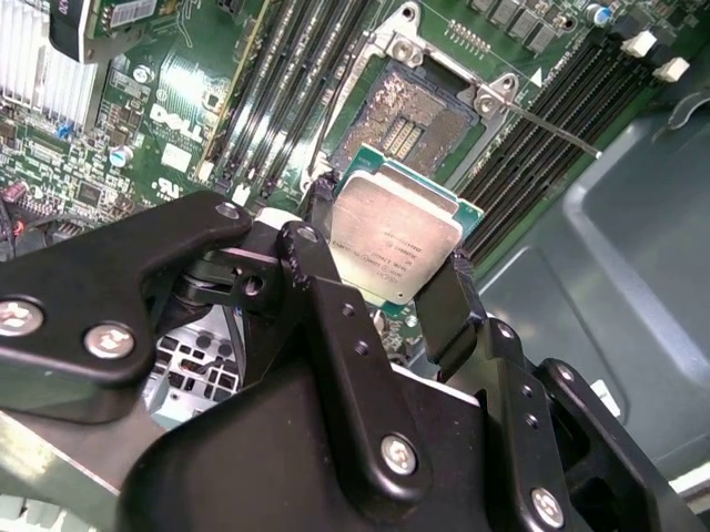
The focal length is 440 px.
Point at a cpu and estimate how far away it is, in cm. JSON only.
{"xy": [391, 237], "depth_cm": 14.4}
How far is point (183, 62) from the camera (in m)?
0.200
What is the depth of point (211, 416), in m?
0.063
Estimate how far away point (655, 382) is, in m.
0.150
